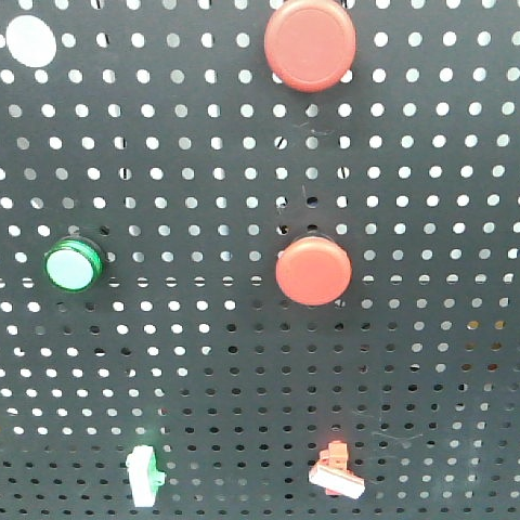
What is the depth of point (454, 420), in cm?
35.0
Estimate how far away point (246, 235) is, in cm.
28.9
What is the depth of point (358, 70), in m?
0.25
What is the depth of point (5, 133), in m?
0.26
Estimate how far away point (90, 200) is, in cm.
27.8
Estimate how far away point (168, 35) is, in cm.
24.4
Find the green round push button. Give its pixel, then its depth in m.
(72, 264), 0.280 m
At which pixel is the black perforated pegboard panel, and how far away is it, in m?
(199, 282), 0.299 m
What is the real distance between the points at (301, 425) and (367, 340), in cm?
7.7
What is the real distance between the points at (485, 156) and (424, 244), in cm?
5.5
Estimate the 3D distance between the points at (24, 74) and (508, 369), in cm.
31.2
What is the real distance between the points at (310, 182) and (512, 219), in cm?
11.1
